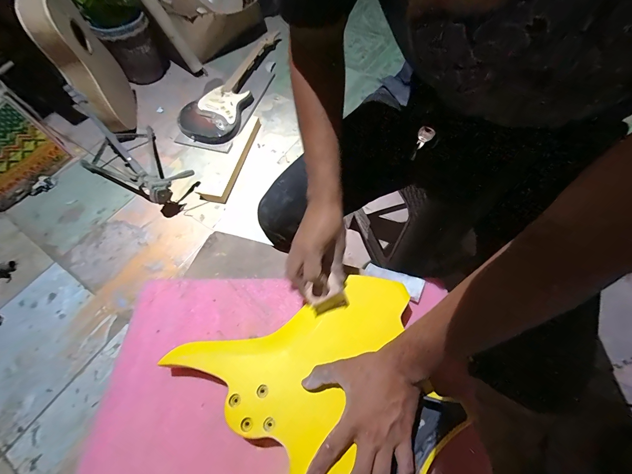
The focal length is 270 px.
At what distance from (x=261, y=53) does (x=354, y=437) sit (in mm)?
1766

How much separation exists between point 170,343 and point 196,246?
61.8cm

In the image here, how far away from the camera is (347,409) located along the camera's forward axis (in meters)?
0.33

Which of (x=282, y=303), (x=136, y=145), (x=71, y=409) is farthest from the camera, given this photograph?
(x=136, y=145)

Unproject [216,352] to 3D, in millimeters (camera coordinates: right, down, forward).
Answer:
(-145, 169, 396)

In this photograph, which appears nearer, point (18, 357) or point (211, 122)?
point (18, 357)

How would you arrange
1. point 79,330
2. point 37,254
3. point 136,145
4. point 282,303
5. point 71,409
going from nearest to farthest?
point 282,303 < point 71,409 < point 79,330 < point 37,254 < point 136,145

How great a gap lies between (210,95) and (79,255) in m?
0.88

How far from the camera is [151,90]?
4.798 ft

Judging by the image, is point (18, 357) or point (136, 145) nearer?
point (18, 357)

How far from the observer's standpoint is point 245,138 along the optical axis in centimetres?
122.1

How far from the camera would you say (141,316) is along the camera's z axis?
45.9cm

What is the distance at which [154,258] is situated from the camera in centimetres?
96.1

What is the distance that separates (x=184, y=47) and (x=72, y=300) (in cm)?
131.2

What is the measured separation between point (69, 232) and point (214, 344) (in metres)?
1.03

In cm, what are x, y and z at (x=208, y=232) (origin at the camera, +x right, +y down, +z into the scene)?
(-40.8, -1.6, 102.7)

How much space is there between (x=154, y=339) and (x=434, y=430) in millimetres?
434

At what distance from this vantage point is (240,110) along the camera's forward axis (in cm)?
129.5

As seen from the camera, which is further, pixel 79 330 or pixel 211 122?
pixel 211 122

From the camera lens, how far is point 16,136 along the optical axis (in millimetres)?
1006

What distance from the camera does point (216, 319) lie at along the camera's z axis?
0.46m

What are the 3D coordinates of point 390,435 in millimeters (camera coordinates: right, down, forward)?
(87, 230, 313)

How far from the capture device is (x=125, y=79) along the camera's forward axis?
138.1cm
